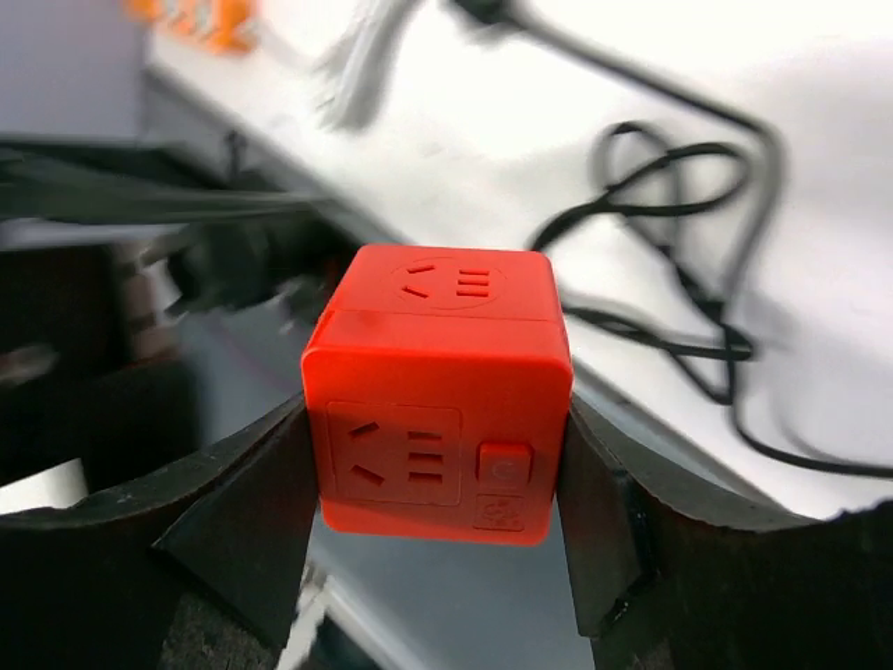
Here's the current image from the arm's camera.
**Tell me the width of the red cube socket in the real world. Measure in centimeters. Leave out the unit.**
5.8

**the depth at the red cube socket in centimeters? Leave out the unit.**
11.6

